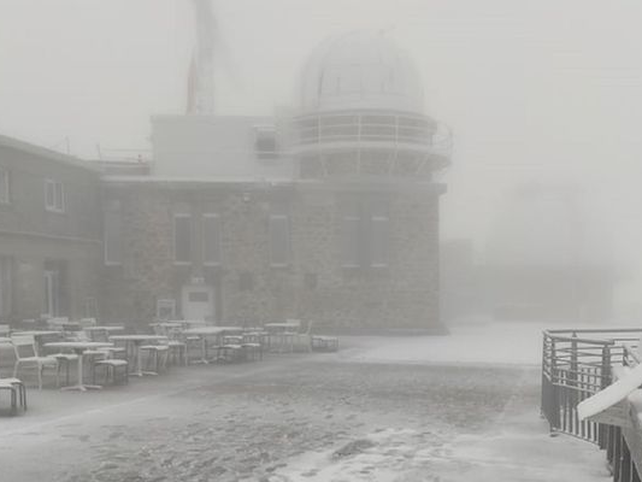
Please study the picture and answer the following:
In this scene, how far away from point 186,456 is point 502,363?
11818 mm

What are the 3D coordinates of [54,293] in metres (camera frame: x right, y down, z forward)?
(-8.76, 1.72, 25.24)

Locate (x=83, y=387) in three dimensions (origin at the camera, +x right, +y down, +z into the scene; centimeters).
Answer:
(-403, 249, 1304)

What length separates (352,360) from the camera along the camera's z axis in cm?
1850

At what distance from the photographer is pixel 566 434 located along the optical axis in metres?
9.09

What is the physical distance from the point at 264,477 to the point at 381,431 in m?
2.63

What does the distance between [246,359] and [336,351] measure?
3611mm

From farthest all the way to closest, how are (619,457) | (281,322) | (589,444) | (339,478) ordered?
(281,322) → (589,444) → (339,478) → (619,457)

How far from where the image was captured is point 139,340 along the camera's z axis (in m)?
16.7

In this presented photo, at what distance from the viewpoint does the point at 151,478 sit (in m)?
7.00

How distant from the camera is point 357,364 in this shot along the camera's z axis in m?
17.7

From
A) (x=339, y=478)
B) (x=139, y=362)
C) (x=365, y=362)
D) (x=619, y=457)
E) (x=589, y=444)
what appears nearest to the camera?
(x=619, y=457)

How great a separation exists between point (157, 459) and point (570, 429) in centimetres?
479

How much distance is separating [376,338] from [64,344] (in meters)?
14.7

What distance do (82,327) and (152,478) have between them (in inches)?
534

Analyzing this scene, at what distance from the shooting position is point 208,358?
18766 millimetres

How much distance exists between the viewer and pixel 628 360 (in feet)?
26.8

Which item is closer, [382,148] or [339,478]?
[339,478]

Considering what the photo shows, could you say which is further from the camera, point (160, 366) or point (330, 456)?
point (160, 366)

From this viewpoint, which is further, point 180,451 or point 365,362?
point 365,362

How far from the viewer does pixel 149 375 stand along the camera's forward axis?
15.2m

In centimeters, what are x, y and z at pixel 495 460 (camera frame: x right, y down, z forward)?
(177, 223, 786)

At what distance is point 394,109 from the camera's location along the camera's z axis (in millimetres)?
28553
